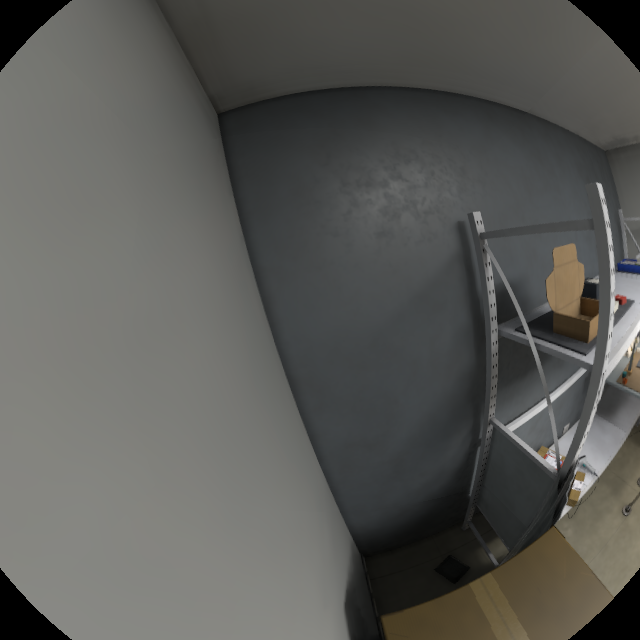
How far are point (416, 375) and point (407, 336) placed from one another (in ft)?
0.535

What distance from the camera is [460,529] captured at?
3.578 ft

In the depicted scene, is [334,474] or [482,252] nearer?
[482,252]

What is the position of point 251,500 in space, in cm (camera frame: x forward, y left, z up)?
(24.9, 8.9, -23.5)

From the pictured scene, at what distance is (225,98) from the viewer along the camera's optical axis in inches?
21.10

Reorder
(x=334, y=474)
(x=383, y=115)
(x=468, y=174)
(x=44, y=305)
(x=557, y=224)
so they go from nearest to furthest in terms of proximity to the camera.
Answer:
(x=44, y=305) < (x=557, y=224) < (x=383, y=115) < (x=468, y=174) < (x=334, y=474)

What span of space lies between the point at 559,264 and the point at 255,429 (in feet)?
3.159

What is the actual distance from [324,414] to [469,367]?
621mm

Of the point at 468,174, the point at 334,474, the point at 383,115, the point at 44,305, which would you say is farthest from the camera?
the point at 334,474

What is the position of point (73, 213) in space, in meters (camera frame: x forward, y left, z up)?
(0.095, 0.172, 0.074)

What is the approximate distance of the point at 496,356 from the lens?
775mm

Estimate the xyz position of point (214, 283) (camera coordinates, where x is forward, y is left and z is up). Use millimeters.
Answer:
(377, 175, 61)

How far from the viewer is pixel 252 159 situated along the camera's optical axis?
66.1 cm

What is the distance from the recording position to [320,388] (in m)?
0.826

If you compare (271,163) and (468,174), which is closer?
(271,163)

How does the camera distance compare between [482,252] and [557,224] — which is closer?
[557,224]

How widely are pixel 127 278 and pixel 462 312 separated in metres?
0.963

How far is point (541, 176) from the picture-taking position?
2.384 feet

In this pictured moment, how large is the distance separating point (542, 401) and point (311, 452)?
4.210 feet

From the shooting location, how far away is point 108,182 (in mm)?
132

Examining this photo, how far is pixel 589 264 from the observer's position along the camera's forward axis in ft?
2.783

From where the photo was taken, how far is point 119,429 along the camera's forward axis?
11.0cm

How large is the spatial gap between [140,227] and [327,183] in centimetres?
64.9
